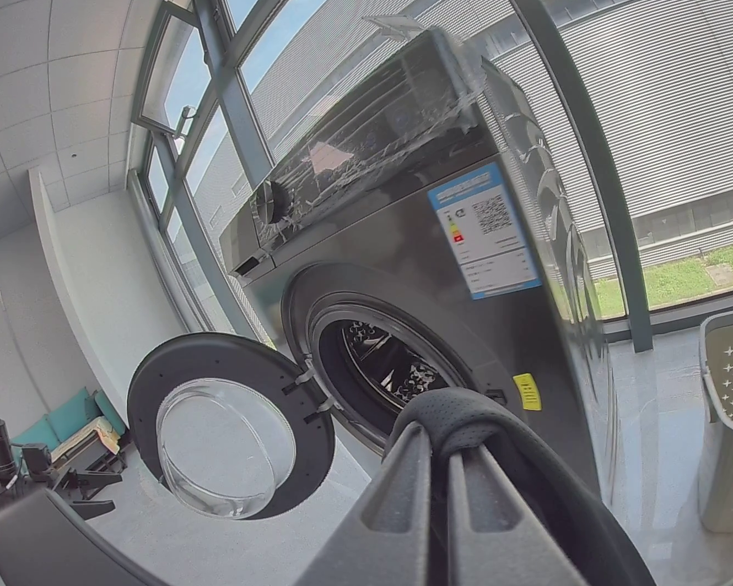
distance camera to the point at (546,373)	0.241 metres
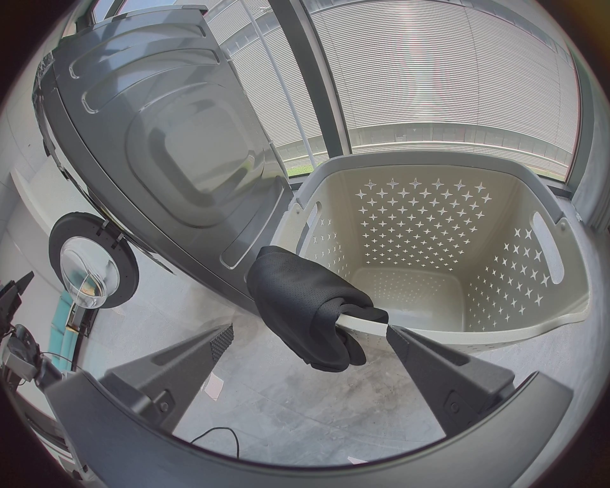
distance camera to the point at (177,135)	0.200 metres
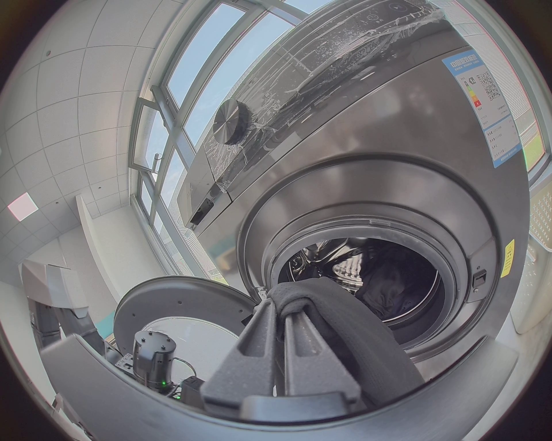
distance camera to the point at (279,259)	0.233 metres
